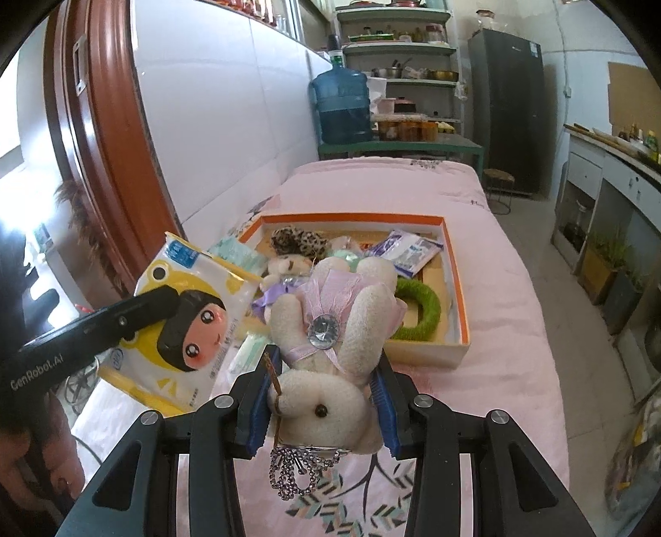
**Compute the depth of the pink cloth seen at 415,186 in camera coordinates. (Unit: cm) Reply in plain English.**
From the lens, the pink cloth seen at 415,186 is about 55.7 cm away.

**Is pixel 162,132 located more distant from the camera compared to the plush bunny seen at 331,333? Return a boolean.**
true

**Calculate the distance from the pink cloth seen at 415,186 to the green bench seen at 398,146. (Unit: cm) Reply in plain English.**
The distance from the pink cloth seen at 415,186 to the green bench seen at 398,146 is 67.9 cm.

**camera to the green bench seen at 398,146 distance pls
(Unit: cm) Reply in plain English.**
Seen from the camera, the green bench seen at 398,146 lies at a depth of 110.1 cm.

**When you look at this photo, can you tell me which of the two, pixel 431,82 or pixel 249,362, is positioned farther away from the camera that took it? Reply in plain English.**
Comparing pixel 431,82 with pixel 249,362, the object at greater depth is pixel 431,82.

**Between pixel 253,435 and the white tiled wall seen at 213,102, which is further from where the shot was taken? Reply in plain English.**
Between the white tiled wall seen at 213,102 and pixel 253,435, the greater distance from the camera belongs to the white tiled wall seen at 213,102.

**How far from the camera would you say pixel 493,321 is in cm? Reply in plain English.**
The depth at pixel 493,321 is 23.3 cm.

